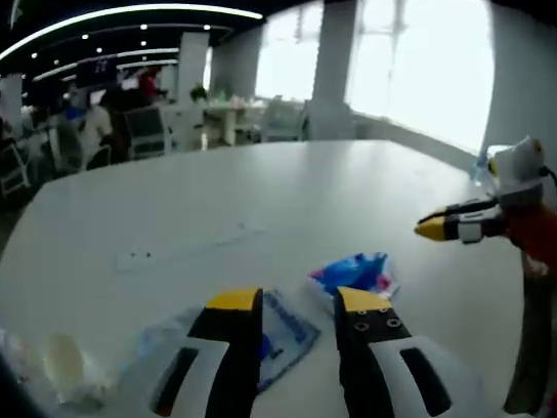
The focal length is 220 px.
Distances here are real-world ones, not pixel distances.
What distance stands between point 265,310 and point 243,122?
2.950 meters

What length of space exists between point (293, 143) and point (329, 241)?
794 mm

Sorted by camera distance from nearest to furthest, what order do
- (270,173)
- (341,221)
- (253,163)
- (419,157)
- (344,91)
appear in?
(341,221) < (270,173) < (253,163) < (419,157) < (344,91)

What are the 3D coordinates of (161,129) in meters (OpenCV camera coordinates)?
(-1.137, -0.733, 1.761)

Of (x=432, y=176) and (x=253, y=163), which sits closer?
(x=253, y=163)

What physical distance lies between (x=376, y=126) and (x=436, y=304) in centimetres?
228.0

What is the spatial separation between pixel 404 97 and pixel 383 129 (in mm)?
442

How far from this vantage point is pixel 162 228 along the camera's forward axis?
1.335 feet

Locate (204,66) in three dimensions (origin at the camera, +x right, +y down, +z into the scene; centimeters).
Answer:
(-195.5, -352.8, 437.5)

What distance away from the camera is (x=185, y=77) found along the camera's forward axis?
428.5cm

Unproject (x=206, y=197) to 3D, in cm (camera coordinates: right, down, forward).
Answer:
(-18.6, -2.9, 53.9)

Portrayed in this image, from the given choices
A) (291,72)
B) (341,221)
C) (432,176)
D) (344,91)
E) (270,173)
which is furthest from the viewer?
(291,72)

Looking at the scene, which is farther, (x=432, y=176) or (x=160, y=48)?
(x=160, y=48)

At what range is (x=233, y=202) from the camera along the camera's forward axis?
1.733 ft

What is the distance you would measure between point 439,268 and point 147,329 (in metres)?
0.519

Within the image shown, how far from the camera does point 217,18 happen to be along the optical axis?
3298 millimetres

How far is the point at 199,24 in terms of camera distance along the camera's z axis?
10.739 ft

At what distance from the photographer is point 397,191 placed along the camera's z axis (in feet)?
2.266

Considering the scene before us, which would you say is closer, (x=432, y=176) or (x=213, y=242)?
(x=213, y=242)

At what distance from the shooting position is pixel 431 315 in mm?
258

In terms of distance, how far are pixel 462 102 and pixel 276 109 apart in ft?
6.652

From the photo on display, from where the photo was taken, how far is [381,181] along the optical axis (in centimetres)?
74.8

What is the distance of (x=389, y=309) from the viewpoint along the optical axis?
81 mm
